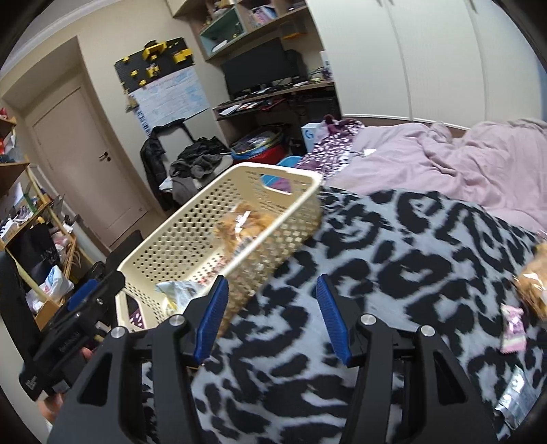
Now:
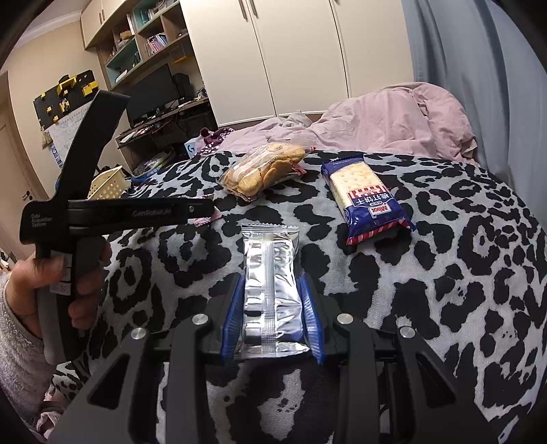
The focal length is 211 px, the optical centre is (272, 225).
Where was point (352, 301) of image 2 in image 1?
out of view
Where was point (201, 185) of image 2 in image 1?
[482, 270]
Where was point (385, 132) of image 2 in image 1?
[540, 187]
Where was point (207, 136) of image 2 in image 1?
[330, 125]
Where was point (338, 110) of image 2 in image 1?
[489, 137]
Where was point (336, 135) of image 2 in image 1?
[494, 171]
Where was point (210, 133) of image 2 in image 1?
[335, 122]
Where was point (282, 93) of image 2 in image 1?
[420, 96]
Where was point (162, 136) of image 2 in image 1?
[267, 113]
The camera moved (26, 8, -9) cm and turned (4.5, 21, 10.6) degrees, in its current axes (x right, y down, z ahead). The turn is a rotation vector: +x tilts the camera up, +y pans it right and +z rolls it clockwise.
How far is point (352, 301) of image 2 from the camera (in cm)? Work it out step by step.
Same point in image 1: out of view, so can't triangulate
Depth ≈ 11.9 cm
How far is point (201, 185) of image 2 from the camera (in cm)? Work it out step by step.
Same point in image 1: (482, 270)
Lens distortion: too large to triangulate
Depth ≈ 28.3 cm
